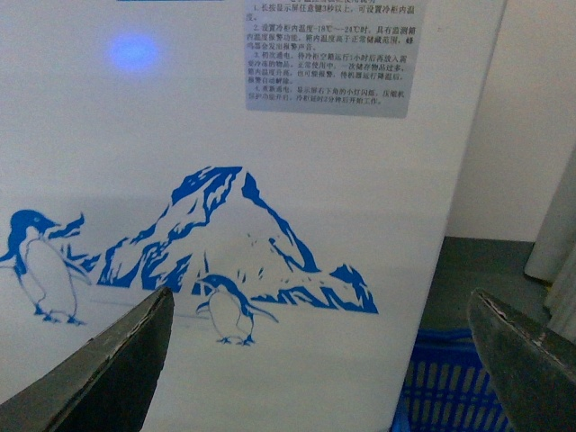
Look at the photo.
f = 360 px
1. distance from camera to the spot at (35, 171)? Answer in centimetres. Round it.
26 cm
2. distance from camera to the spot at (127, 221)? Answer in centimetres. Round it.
28 cm
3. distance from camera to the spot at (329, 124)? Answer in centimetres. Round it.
23 cm
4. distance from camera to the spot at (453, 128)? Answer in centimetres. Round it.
22 cm
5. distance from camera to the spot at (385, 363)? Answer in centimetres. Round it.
32 cm
